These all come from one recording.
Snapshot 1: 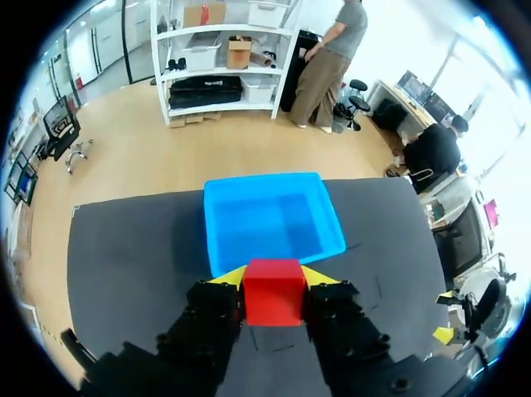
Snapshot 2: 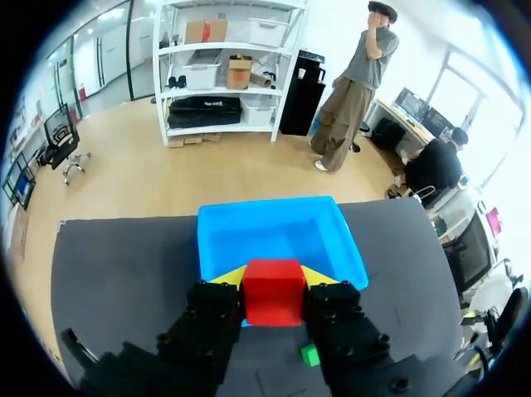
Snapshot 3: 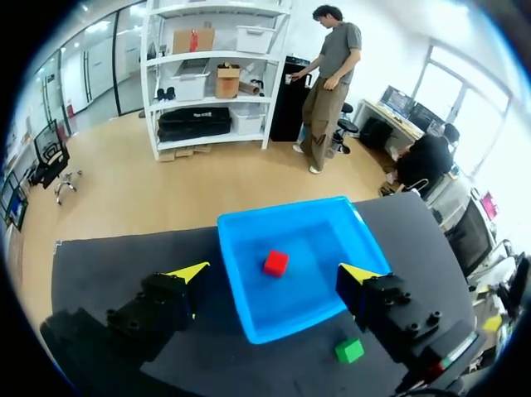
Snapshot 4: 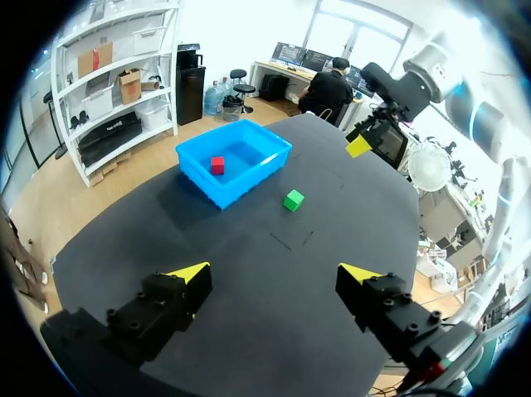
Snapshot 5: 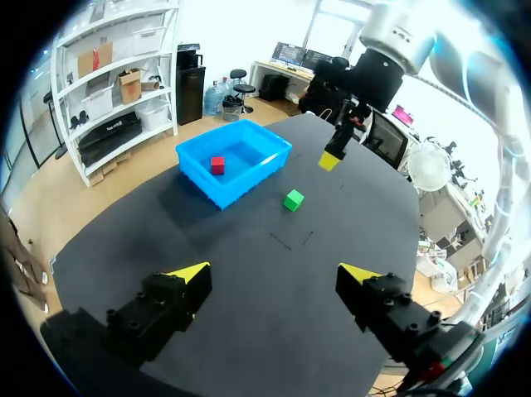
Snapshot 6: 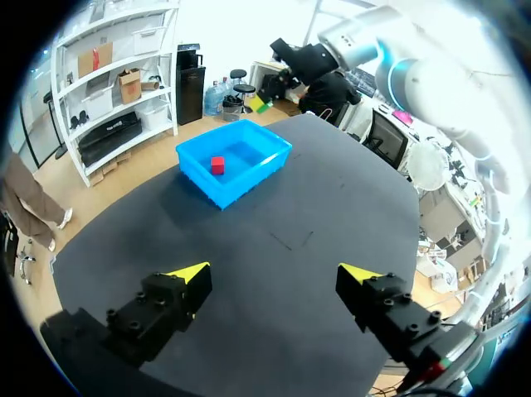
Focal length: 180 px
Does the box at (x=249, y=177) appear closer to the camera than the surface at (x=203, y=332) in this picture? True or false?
false

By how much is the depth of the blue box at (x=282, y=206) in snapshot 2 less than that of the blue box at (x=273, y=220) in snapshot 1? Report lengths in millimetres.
80 mm

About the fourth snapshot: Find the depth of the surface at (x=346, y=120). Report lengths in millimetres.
approximately 2387 mm

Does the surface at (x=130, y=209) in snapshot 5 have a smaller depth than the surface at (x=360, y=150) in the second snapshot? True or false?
true

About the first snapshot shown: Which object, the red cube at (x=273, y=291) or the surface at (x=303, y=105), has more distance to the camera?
the surface at (x=303, y=105)

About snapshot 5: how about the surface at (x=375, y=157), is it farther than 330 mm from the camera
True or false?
true

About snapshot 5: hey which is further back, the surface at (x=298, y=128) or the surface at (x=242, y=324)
the surface at (x=298, y=128)

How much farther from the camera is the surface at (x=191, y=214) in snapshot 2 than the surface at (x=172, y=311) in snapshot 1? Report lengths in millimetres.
848 mm

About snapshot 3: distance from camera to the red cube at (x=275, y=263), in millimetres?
approximately 234 mm

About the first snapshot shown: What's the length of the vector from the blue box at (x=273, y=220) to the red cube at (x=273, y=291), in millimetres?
approximately 268 mm

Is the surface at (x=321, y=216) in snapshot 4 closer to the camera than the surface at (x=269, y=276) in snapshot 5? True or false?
false

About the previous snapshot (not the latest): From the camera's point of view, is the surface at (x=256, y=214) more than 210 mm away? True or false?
true

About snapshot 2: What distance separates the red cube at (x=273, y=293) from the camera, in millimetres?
approximately 87 mm

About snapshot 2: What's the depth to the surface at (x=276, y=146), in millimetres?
approximately 1676 mm

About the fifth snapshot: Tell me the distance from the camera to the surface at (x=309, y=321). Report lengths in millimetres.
approximately 240 mm

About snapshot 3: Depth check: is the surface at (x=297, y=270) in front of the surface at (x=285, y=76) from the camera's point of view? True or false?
true

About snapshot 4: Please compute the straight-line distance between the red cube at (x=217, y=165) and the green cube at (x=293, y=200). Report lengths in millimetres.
approximately 181 mm

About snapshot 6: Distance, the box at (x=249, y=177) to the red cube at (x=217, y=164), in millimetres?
approximately 87 mm

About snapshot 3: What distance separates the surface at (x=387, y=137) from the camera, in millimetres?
approximately 2267 mm

